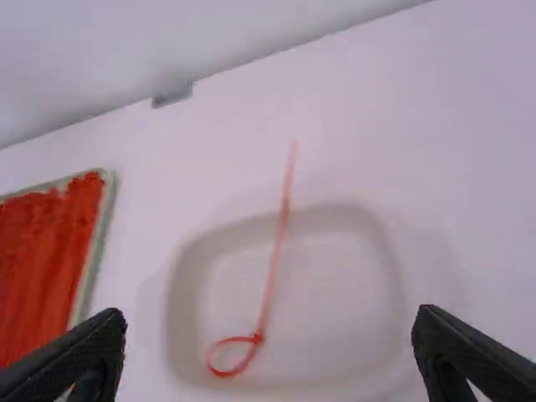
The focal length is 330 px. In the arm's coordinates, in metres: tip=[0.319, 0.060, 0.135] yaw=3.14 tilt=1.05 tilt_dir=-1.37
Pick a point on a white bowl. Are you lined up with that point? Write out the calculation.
White bowl: pixel (368, 252)
Where the gripper would land if lowered straight down: (352, 372)
Error right in the image ≈ 0.025 m
Error up in the image ≈ 0.085 m
Image right, in the arm's axes = (cos(yaw), sin(yaw)) = (cos(3.14), sin(3.14)) = (-1.000, 0.002)
Image up, in the arm's axes = (-sin(yaw), cos(yaw)) = (-0.002, -1.000)
Move = error right × image right + error up × image up = 0.025 × (-1.000, 0.002) + 0.085 × (-0.002, -1.000) = (-0.025, -0.085) m
Goal = tip + move = (0.319, 0.060) + (-0.025, -0.085) = (0.294, -0.025) m
Distance to move = √((-0.025)² + (-0.085)²) = 0.089 m
Lined up (within 0.02 m)? 0.089 ≥ 0.02, so no
